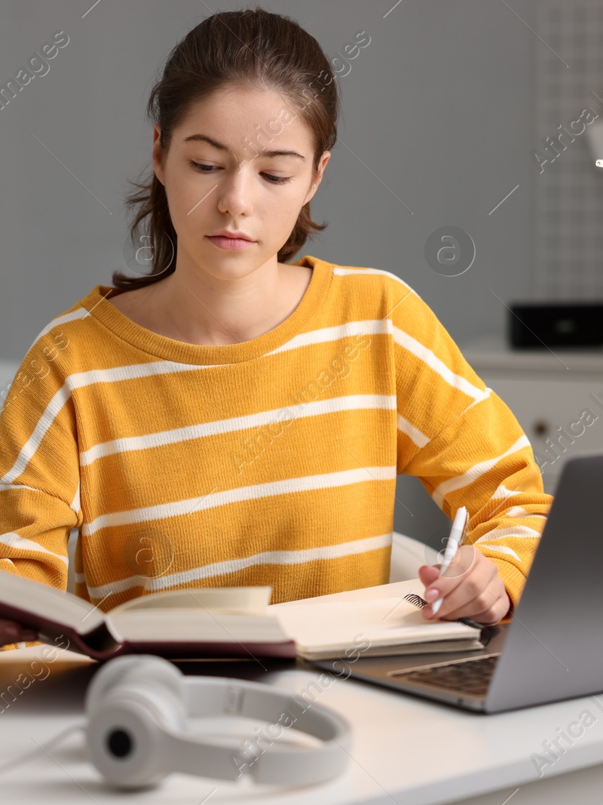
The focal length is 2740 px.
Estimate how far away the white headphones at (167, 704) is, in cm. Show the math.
Edges: (83, 728), (351, 728)
Actual size ≈ 23.6 cm
Apparent size = 351 - 83 = 268 px
Distance from the camera = focal length · actual size / apparent size = 2740 · 23.6 / 268 = 241.3 cm
